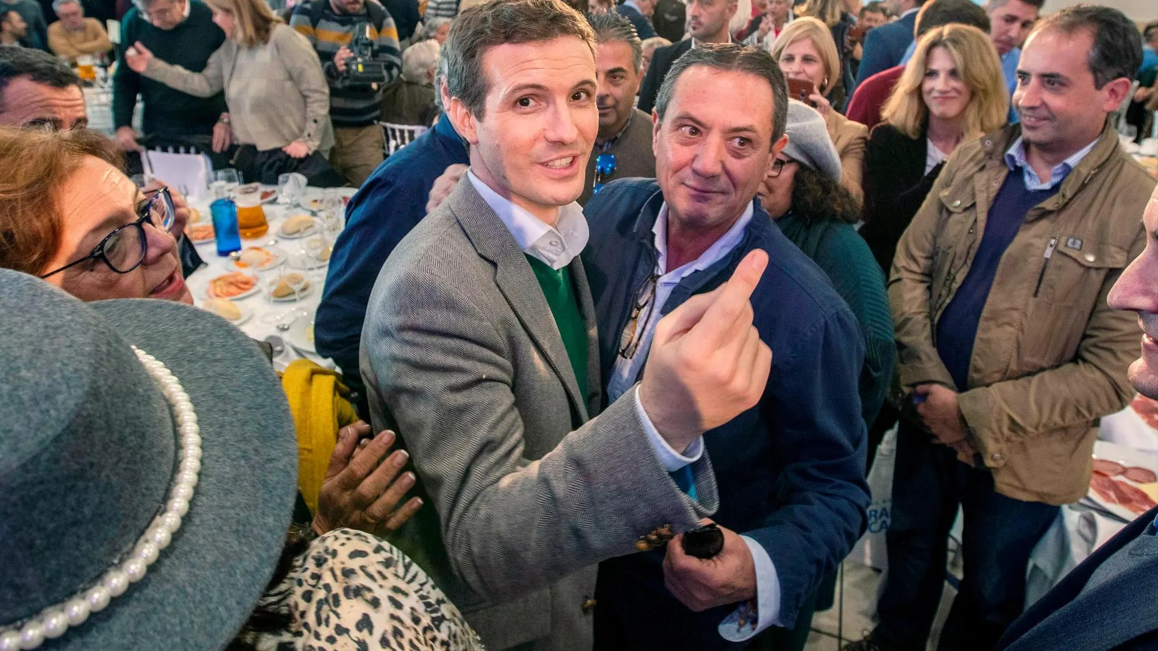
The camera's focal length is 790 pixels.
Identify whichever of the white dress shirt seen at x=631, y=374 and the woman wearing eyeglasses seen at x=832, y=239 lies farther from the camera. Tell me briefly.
The woman wearing eyeglasses is more distant.

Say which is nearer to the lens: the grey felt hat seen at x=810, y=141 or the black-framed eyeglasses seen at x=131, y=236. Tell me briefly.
The nearer one is the black-framed eyeglasses.

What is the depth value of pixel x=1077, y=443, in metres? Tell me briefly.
I'd estimate 1.455 m.

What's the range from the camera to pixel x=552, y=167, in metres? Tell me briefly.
Depth: 0.992 m.

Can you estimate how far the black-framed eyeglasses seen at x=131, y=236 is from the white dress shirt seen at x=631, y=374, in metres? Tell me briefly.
Straight line: 0.681 m.

